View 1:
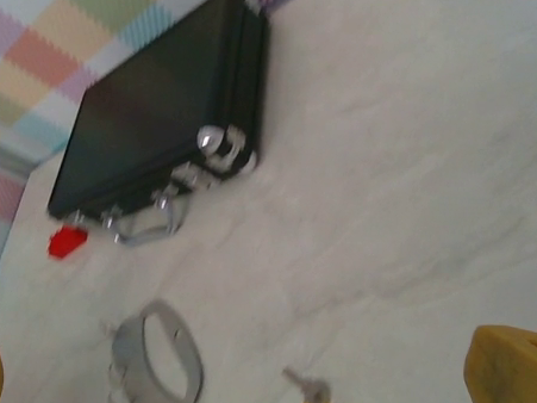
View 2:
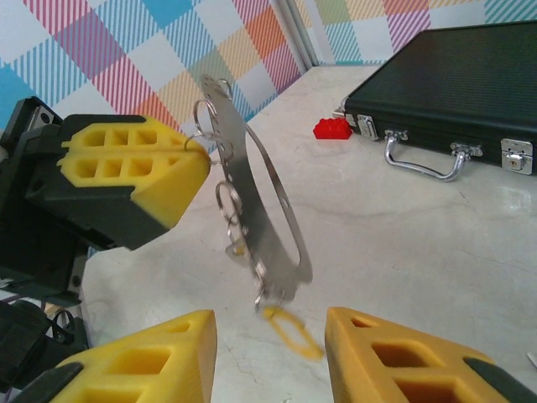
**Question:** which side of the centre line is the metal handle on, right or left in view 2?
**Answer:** Right

